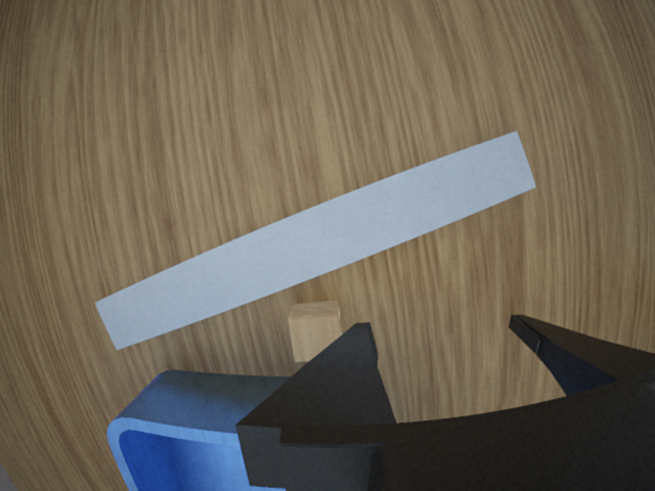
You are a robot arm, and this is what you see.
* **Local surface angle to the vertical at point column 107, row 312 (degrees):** 90
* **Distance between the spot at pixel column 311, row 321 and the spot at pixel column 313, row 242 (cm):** 4.1
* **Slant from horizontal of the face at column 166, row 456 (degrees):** 89
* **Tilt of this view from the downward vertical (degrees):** 7
